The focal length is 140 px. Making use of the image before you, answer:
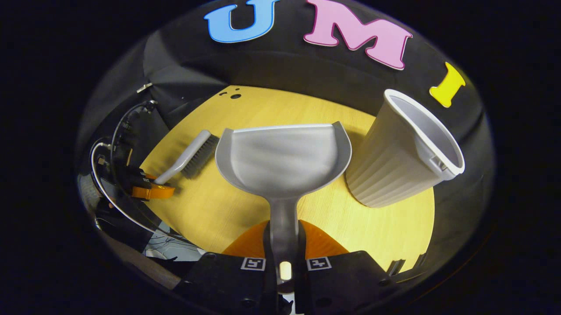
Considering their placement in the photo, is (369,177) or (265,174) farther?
(369,177)

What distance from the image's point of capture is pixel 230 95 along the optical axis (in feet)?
1.83

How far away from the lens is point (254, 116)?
0.45 metres

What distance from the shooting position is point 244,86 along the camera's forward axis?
0.62m

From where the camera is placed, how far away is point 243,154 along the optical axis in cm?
18.6

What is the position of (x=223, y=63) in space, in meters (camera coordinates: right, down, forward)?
(-0.273, -0.521, 0.461)

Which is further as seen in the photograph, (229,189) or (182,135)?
(182,135)

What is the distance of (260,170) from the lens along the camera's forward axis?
176 millimetres

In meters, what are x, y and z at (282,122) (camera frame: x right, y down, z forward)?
(0.004, -0.143, 0.440)

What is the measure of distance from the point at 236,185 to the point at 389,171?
22.6 cm

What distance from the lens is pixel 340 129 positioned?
175 mm

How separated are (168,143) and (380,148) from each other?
580mm

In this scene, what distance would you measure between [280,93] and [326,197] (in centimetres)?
53.2

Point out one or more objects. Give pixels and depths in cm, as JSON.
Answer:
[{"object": "bin", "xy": [396, 164], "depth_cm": 15.8}, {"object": "dustpan", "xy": [284, 159], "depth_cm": 17.9}]

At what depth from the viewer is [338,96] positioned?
0.49 meters

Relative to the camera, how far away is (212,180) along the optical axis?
0.30 metres

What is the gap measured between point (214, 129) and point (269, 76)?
359 millimetres
